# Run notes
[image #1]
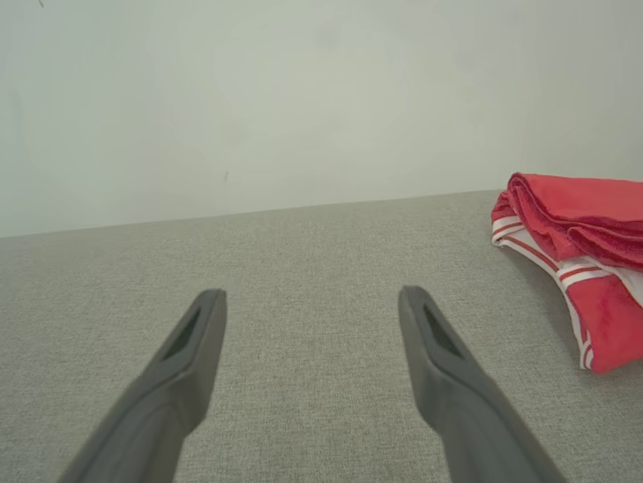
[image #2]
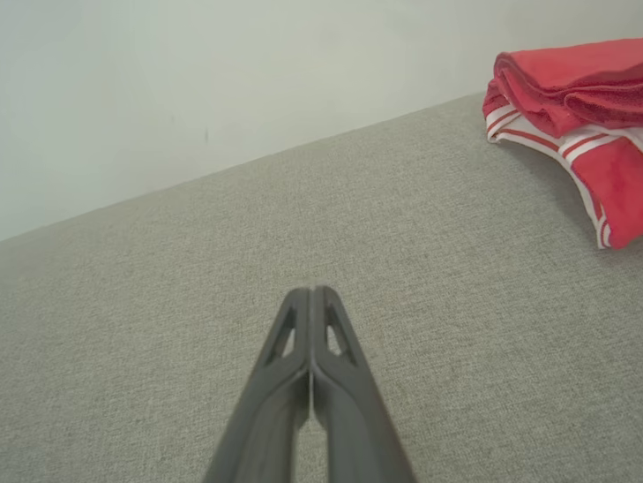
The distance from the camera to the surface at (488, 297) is 21.1 cm.
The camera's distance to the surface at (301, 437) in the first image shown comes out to 21.1 cm.
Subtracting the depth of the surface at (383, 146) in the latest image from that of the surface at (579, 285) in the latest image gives -19.0 cm.
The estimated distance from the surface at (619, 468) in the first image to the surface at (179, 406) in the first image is 20.5 cm.
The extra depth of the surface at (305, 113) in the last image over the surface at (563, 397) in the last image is 46.7 cm.
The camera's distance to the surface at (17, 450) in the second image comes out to 21.1 cm.
